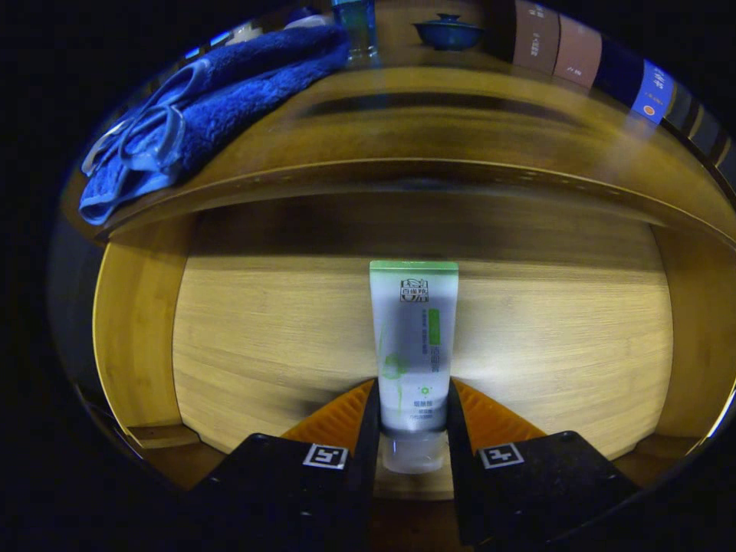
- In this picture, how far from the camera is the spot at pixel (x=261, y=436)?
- 2.7 inches
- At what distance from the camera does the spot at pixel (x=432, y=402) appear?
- 4.0 inches
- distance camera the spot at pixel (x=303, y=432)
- 3.1 inches
